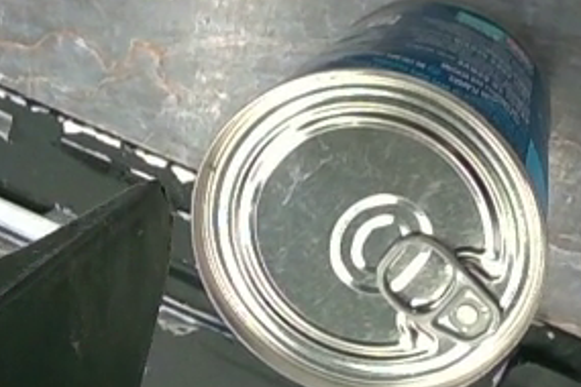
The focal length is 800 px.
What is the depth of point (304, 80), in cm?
17.9
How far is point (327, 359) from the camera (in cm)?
20.0
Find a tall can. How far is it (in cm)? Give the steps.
Pixel: (374, 196)
Edge pixels: (194, 196), (545, 205)
Apparent size = sqrt((545 - 194)^2 + (205 - 196)^2) = 351 px
True size: about 8.3 cm
Depth = focal length * true size / apparent size = 800 * 8.3 / 351 = 18.9 cm
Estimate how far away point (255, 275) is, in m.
0.196
